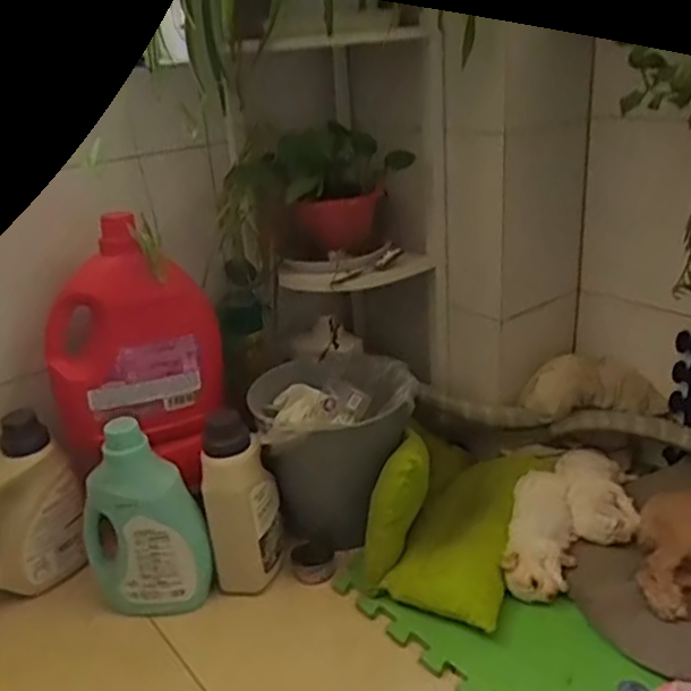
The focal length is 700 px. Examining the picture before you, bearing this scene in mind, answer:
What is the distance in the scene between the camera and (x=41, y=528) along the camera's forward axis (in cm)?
106.5

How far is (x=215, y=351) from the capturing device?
108.5 centimetres

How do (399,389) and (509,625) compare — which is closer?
(509,625)

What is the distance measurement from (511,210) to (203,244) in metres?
0.523

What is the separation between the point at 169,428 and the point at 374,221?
1.666 ft

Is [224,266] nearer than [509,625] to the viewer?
No

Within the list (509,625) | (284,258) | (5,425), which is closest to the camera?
(509,625)

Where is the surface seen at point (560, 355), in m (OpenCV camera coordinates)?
(0.385, 0.017, 1.263)

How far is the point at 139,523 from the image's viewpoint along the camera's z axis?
3.166 ft

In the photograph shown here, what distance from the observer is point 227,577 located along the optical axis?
1046mm

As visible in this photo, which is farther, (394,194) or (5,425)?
(394,194)

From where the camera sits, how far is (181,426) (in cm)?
109.7

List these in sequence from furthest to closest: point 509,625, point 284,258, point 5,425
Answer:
point 284,258
point 5,425
point 509,625

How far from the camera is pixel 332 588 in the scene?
1.064 m

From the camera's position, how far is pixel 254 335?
51.44 inches

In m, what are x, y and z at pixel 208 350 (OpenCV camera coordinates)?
(-0.210, 0.008, 1.081)

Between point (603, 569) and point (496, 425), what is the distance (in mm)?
312

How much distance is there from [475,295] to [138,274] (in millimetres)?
547

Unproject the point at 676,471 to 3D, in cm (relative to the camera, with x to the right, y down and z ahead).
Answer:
(55.3, 21.1, 117.5)

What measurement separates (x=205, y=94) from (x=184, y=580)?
0.730m

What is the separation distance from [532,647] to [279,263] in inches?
27.52

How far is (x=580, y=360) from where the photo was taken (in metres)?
1.250

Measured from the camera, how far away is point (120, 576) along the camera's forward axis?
1.023 m
